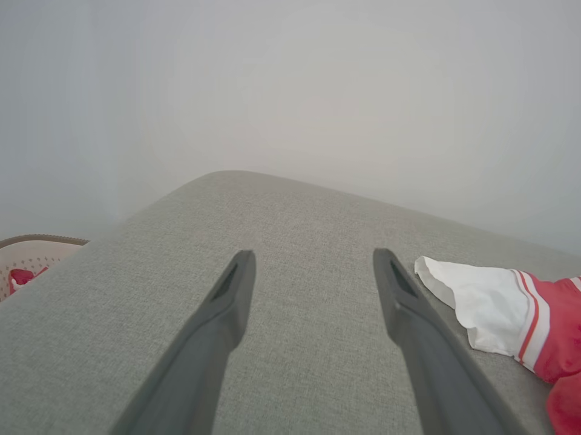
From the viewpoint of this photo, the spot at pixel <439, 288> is 285 mm away.
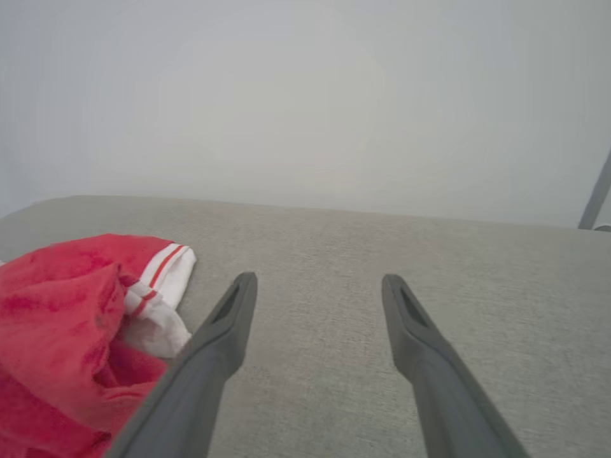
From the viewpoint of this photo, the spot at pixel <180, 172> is 646 mm away.
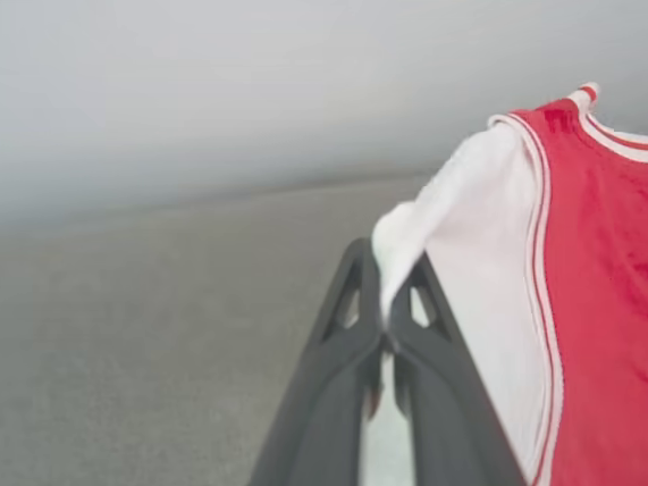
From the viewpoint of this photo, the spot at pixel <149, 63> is 432 mm away.
